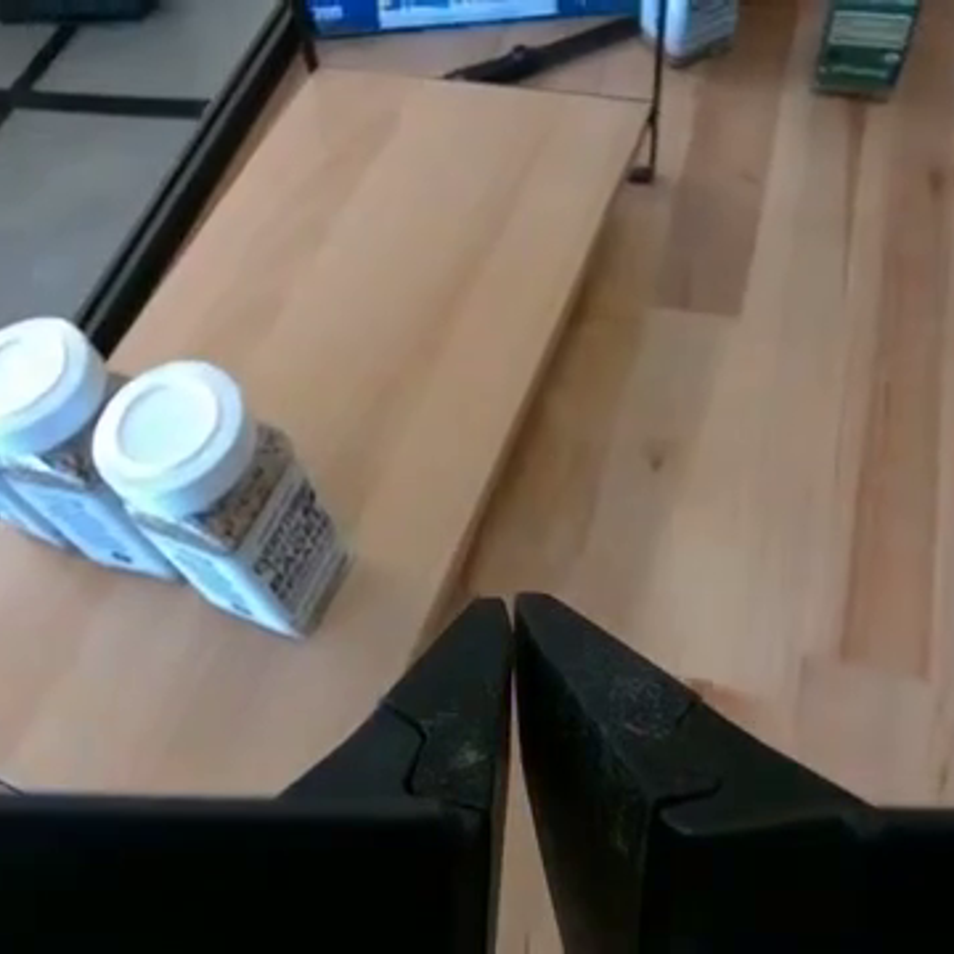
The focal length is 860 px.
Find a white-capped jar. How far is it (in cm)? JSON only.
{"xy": [200, 467], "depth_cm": 22.9}
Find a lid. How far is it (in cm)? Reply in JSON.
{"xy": [30, 382], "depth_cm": 25.6}
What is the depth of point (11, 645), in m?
0.335
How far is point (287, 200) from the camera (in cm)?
44.4
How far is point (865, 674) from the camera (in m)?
0.316
